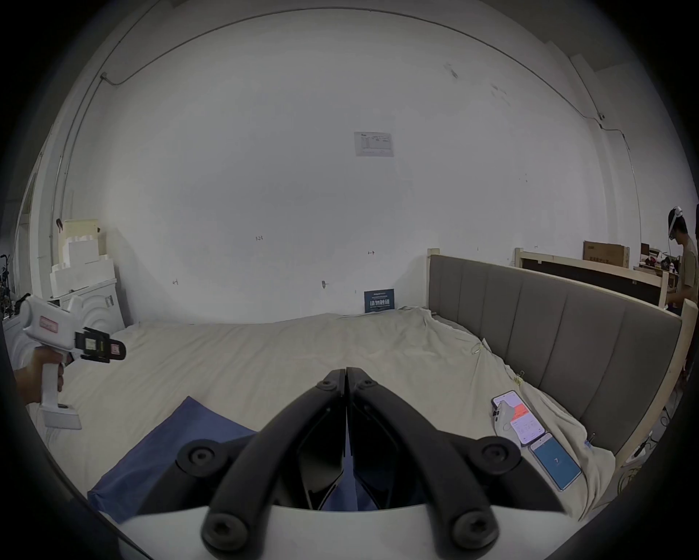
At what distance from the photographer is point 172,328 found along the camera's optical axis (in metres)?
0.92

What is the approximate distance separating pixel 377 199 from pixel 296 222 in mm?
461

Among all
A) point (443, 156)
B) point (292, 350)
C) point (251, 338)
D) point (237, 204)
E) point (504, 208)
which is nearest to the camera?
point (292, 350)

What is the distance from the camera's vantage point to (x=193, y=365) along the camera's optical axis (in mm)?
597

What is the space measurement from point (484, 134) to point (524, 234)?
83.3 centimetres

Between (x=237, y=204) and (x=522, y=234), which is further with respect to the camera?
(x=522, y=234)

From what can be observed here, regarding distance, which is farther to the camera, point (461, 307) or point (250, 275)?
point (250, 275)

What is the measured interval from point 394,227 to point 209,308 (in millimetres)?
1211

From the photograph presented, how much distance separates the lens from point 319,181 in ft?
3.40

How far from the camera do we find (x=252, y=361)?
26.40 inches

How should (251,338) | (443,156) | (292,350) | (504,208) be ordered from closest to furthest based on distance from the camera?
(292,350)
(251,338)
(443,156)
(504,208)

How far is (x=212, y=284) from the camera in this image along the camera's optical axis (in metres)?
1.06

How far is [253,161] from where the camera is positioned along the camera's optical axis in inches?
38.07

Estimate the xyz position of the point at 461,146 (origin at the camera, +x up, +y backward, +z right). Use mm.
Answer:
(894, -1066, 744)

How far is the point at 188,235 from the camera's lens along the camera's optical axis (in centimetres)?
99.3

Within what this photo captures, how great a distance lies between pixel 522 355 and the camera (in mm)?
424

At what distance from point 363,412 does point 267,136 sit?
133.2cm

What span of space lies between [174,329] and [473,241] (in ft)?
6.41

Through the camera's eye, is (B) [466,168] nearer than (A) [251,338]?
No

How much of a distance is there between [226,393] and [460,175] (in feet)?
5.27

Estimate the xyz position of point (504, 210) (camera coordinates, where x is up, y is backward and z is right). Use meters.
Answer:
(0.512, -1.182, 1.133)

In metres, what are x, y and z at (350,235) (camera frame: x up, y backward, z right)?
(0.246, -1.110, 0.003)

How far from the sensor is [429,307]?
1074 millimetres
